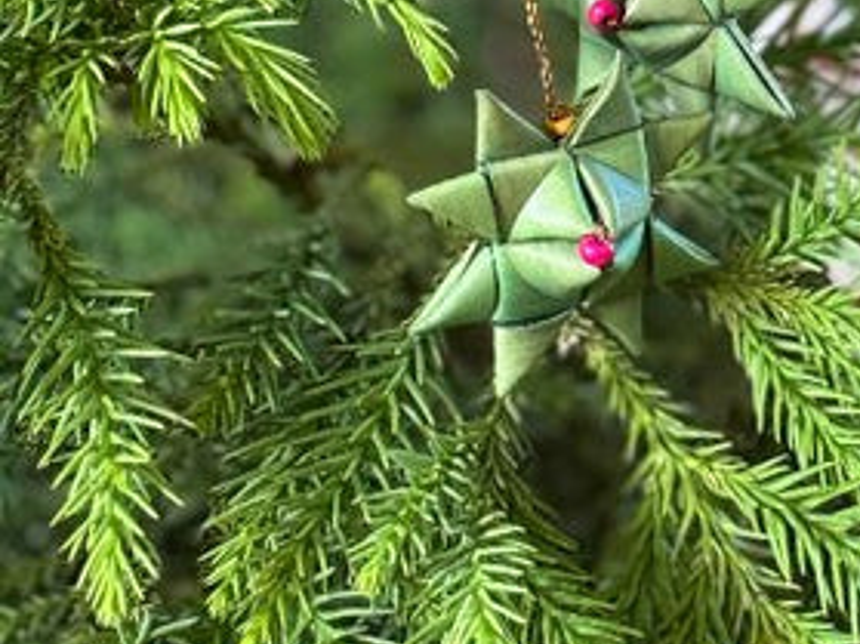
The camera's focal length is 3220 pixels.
How far back from the lens is the green star ornament at 559,226?
Answer:
~0.528 m
How long is the green star ornament at 559,226 from one end to the other?
Answer:
~0.050 m
